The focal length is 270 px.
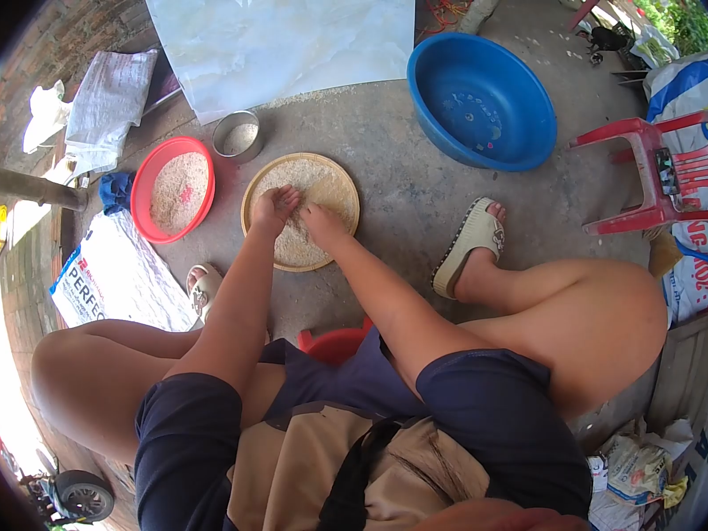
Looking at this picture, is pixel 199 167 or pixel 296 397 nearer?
pixel 296 397

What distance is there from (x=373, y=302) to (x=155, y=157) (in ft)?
2.171

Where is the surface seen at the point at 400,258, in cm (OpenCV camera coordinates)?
(10.6, -1.5, 61.9)

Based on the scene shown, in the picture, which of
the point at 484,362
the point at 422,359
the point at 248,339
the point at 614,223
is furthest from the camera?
the point at 614,223

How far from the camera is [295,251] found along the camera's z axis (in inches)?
23.80

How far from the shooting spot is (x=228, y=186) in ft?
1.977

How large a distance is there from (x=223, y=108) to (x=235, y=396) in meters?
0.683

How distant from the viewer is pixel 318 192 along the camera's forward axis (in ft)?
1.991

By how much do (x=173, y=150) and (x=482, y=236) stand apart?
0.780m

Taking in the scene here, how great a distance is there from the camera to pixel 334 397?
1.123 ft

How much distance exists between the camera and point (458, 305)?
1.981ft

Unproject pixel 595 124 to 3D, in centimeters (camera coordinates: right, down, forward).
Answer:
(91.7, -55.1, 62.5)

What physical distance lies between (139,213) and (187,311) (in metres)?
0.284

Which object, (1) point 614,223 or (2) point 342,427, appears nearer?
(2) point 342,427

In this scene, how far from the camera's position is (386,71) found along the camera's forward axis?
0.573 meters

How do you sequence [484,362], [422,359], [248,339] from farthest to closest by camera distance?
[248,339] > [422,359] > [484,362]

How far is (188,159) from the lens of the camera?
574 millimetres

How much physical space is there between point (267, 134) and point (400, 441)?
68.2cm

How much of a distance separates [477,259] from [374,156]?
1.095ft

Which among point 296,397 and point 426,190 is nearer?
point 296,397

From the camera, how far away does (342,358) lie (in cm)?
46.5

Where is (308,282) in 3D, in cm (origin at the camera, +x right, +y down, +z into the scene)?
(-10.4, 3.9, 61.7)

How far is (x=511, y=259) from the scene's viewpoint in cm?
63.9
